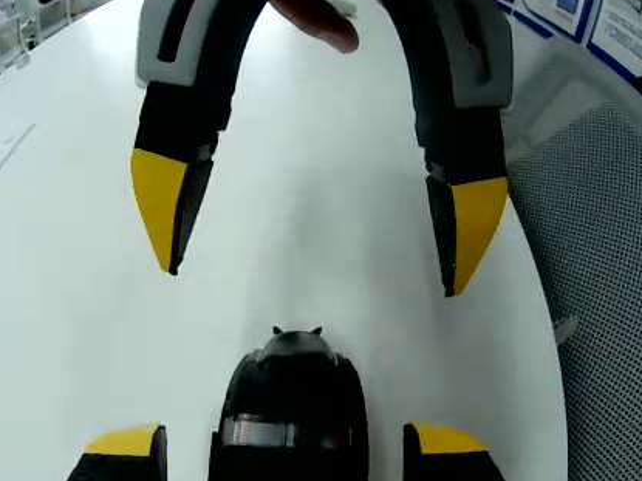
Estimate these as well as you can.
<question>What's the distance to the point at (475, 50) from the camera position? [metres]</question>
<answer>Roughly 0.076 metres.</answer>
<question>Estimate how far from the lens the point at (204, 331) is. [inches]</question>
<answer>I'd say 6.7 inches.</answer>
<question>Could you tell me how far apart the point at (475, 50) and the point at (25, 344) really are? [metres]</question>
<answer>~0.287 metres</answer>
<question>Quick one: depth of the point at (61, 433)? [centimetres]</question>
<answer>Depth: 12.1 centimetres.</answer>
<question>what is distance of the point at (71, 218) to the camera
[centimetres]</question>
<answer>It's about 21.6 centimetres away.</answer>
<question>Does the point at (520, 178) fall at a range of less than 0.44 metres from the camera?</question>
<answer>yes</answer>
